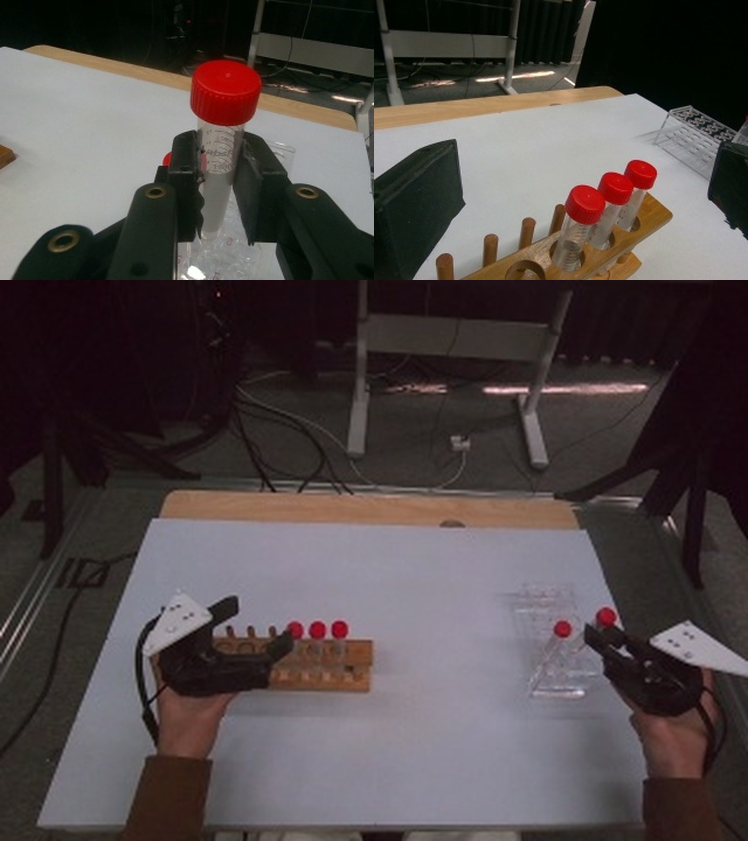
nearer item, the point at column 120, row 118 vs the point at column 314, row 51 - The point at column 120, row 118.
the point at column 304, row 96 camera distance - 174 cm.
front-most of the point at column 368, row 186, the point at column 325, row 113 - The point at column 368, row 186.
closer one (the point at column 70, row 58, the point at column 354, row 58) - The point at column 70, row 58.
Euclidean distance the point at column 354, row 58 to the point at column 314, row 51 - 22 cm.
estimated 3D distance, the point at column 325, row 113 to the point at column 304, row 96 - 143 cm.
